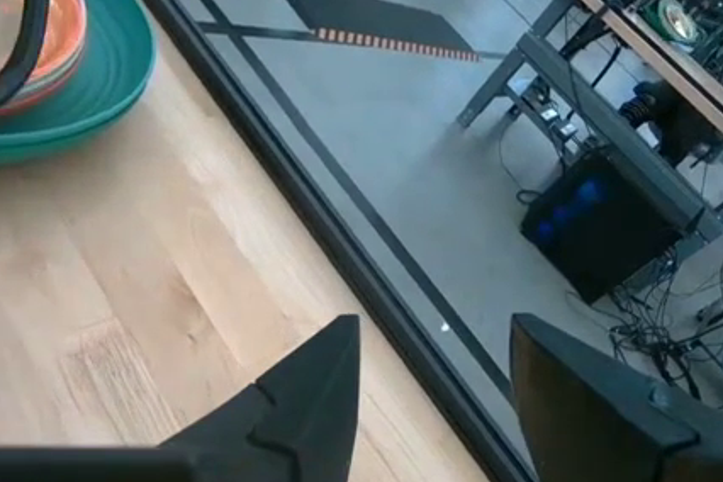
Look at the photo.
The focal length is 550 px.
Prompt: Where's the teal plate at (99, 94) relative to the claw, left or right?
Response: My answer: left.

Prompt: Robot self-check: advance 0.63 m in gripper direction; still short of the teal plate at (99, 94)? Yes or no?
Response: No.

